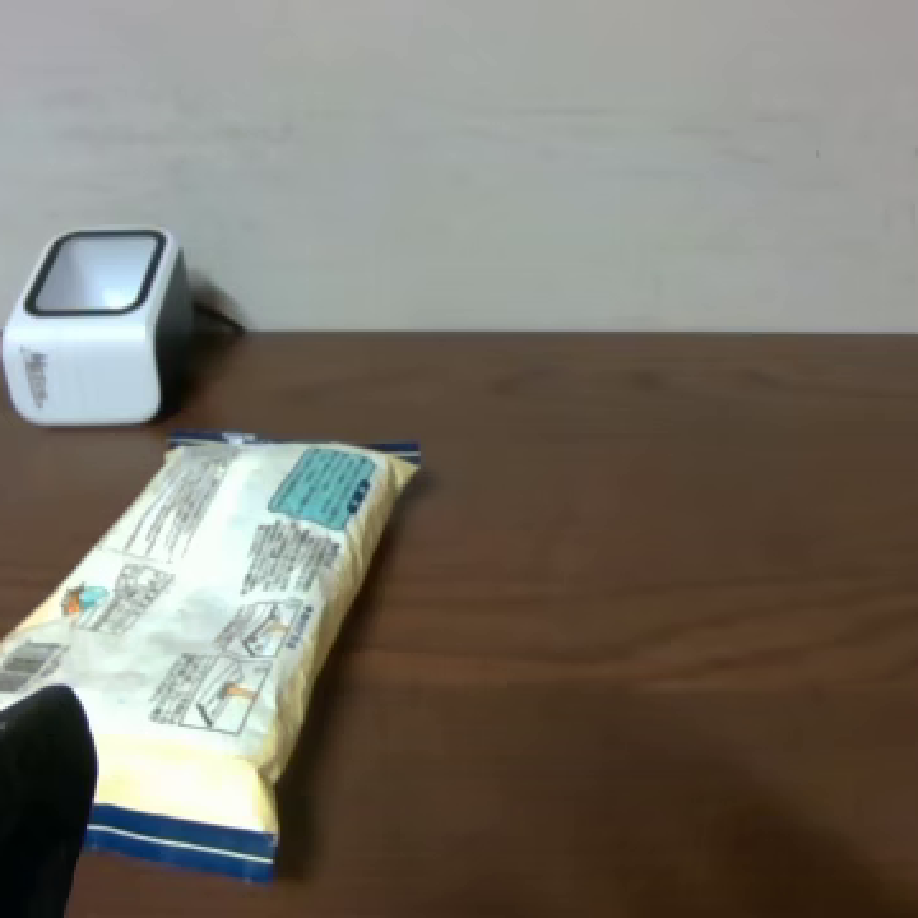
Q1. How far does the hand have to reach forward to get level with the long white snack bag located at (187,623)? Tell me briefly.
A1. Roughly 17.0 centimeters.

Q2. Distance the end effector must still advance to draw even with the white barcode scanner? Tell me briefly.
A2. Around 37.8 centimeters to go.

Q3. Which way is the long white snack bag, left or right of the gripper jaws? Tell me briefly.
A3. Left for the long white snack bag.

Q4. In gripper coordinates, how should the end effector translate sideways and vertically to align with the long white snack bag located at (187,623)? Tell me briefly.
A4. Move 11.3 centimeters left and 10.5 centimeters down.

